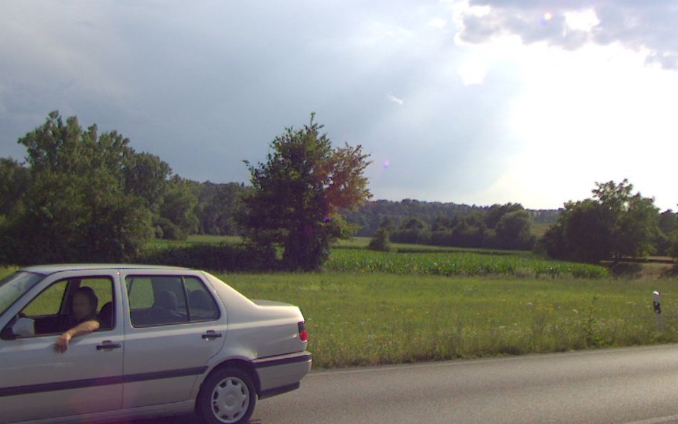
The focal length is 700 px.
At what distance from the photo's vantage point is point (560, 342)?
13440 mm

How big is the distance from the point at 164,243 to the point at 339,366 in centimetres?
3461

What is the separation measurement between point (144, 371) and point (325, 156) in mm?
38620

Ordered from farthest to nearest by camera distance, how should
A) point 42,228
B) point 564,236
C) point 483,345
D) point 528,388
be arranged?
point 564,236 > point 42,228 > point 483,345 > point 528,388

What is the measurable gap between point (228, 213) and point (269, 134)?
19.2ft

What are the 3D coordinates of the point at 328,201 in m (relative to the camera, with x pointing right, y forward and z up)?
(-0.79, 44.92, 0.64)

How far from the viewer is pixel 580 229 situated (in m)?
77.2

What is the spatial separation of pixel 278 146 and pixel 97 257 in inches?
516

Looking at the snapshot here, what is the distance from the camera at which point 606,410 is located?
24.4 ft

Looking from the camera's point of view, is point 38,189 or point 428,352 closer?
point 428,352

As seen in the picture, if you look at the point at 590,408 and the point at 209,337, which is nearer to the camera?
the point at 209,337

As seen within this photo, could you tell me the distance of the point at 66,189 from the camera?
1527 inches

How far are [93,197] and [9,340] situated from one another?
3516 cm

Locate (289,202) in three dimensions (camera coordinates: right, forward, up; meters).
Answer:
(-3.25, 45.01, 0.59)

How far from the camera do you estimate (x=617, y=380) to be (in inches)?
368

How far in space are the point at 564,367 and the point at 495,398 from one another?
108 inches

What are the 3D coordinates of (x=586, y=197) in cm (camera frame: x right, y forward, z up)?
(2658, 7974, 128)

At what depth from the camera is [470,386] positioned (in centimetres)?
849

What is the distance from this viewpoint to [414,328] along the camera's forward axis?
1305 cm

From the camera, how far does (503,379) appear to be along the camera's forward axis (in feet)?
29.8

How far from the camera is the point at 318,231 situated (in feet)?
147

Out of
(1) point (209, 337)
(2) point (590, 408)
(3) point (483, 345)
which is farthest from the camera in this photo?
(3) point (483, 345)

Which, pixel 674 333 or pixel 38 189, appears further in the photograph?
pixel 38 189
